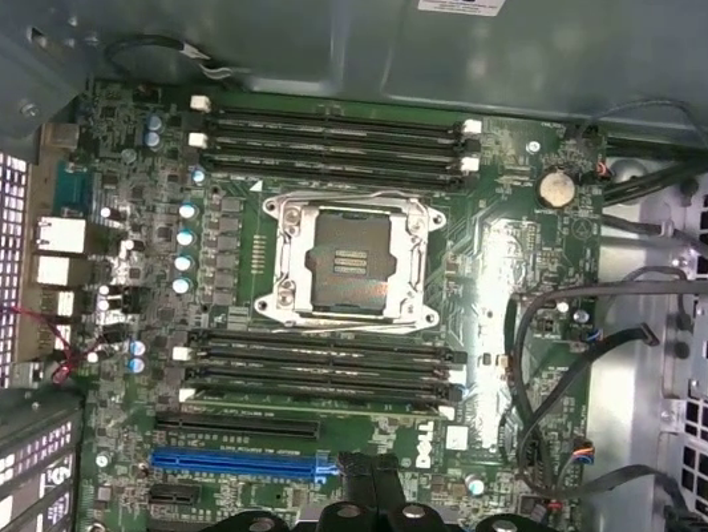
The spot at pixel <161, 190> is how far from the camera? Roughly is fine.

Approximately 29 centimeters

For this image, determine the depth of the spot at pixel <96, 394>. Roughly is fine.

Approximately 29 centimeters

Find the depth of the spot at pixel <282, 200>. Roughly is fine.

Approximately 30 centimeters

